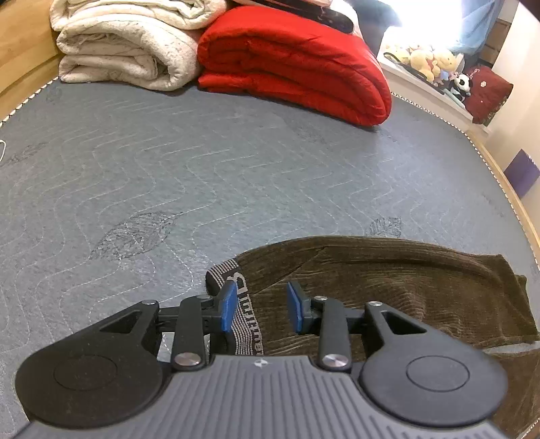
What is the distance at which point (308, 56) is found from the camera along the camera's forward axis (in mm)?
538

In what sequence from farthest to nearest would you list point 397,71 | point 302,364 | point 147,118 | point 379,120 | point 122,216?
point 397,71, point 379,120, point 147,118, point 122,216, point 302,364

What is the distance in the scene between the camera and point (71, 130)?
1.523 feet

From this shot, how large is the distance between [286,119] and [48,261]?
0.64 m

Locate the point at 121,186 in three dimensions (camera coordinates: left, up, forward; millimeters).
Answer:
(255, 76, 401)

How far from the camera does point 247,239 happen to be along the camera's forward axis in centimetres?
39.2

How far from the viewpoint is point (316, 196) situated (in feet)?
1.58

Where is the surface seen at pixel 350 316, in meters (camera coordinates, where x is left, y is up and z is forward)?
(-0.034, -0.035, 0.092)

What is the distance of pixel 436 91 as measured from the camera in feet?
3.28

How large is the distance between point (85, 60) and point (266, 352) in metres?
0.95

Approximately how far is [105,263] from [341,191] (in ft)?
1.49

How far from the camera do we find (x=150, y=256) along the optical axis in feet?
1.11

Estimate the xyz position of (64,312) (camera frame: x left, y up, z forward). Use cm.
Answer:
(27.6, -11.6, 25.5)

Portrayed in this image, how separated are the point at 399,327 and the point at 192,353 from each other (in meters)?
0.07

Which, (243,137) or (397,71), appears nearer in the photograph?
(243,137)

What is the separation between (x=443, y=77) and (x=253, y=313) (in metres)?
1.65

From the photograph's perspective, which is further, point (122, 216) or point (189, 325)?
point (122, 216)

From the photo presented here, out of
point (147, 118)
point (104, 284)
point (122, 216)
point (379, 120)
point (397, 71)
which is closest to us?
point (104, 284)

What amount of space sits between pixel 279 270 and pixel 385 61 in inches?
52.02

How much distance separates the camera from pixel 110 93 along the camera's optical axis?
0.59 metres

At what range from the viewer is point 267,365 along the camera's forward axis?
61mm

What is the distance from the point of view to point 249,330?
279 millimetres

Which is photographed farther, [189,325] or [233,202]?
[233,202]
